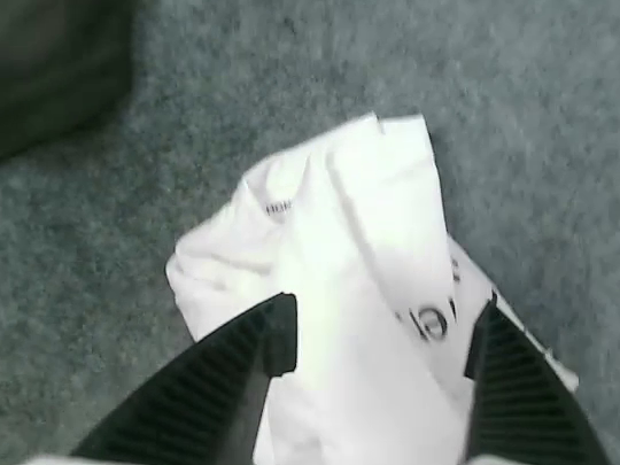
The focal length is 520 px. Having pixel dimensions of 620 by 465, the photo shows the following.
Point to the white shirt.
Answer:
[345, 238]

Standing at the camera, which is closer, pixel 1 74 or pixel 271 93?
pixel 1 74

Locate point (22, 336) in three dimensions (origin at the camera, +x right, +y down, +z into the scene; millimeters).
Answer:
(-115, 42, 214)

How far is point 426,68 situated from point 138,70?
12.0 centimetres

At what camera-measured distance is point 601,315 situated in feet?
0.802

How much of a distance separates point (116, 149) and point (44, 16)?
0.173 ft

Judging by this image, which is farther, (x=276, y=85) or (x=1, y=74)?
(x=276, y=85)

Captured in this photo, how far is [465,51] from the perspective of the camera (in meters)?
0.225

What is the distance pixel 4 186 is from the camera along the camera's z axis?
0.680 feet

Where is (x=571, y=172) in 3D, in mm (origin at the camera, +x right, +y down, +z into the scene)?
(121, -28, 236)

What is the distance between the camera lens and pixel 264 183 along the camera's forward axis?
0.656 feet

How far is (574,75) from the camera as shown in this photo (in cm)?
23.2

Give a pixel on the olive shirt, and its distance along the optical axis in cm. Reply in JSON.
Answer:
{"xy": [36, 53], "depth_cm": 18.2}

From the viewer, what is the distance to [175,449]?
83mm

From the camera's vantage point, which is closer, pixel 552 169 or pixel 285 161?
pixel 285 161

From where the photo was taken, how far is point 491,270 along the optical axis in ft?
0.773

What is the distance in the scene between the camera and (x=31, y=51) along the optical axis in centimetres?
18.2

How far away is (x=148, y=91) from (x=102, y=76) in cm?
2.1

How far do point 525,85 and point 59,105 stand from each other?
192mm
